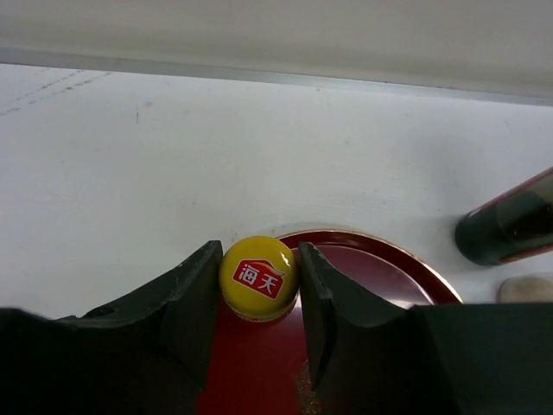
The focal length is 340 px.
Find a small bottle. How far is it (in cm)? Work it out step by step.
Pixel: (510, 229)
Edges: (499, 196), (531, 255)
Apparent span = sqrt((531 - 499)^2 + (255 - 196)^2) = 67 px
True span ≈ 5.8 cm
Distance = focal length * true span / apparent span = 340 * 5.8 / 67 = 29.4 cm
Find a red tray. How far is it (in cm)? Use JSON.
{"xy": [257, 358], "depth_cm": 31.8}
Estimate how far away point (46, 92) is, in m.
0.410
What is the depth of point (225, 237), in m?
0.360
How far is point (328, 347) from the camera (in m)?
0.073
